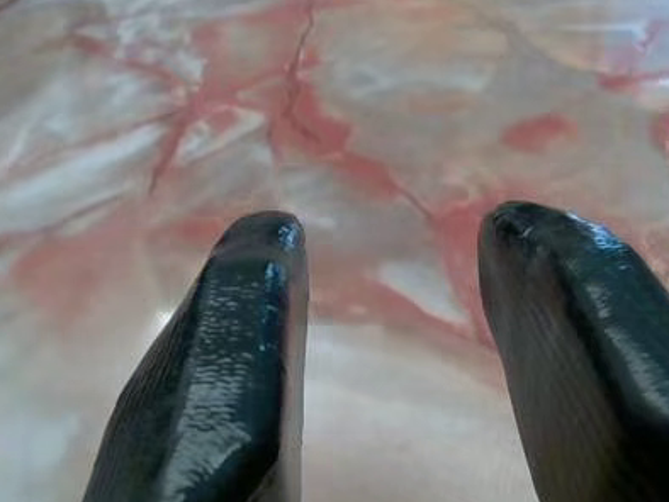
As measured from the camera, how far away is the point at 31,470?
0.145 m

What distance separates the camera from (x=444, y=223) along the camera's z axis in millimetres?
196

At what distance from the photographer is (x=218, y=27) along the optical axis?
14.66 inches

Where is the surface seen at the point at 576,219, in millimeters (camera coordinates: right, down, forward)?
(29, -4, 83)

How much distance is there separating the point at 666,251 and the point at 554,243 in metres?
0.113

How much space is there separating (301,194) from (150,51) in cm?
18.2

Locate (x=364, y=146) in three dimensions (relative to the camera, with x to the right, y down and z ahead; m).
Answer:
(0.010, -0.036, 0.240)

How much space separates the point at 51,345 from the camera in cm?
17.9

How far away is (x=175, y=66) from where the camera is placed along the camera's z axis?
13.13 inches

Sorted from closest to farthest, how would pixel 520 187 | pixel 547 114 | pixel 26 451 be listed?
pixel 26 451
pixel 520 187
pixel 547 114

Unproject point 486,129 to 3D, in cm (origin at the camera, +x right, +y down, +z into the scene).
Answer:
(5.1, -4.1, 23.7)

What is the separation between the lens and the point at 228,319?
0.066 m

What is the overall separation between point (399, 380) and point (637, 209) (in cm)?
8.8

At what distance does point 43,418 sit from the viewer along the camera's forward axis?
0.157 metres

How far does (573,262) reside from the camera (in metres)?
0.073

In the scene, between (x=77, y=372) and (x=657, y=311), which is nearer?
(x=657, y=311)

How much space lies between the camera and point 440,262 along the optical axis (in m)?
0.182

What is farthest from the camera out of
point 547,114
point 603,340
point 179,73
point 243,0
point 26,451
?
point 243,0

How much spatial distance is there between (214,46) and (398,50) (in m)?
0.097

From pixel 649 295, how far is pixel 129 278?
0.519 ft

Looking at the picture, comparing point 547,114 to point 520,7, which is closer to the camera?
point 547,114

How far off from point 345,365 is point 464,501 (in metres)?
0.043

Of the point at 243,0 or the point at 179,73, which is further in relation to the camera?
the point at 243,0
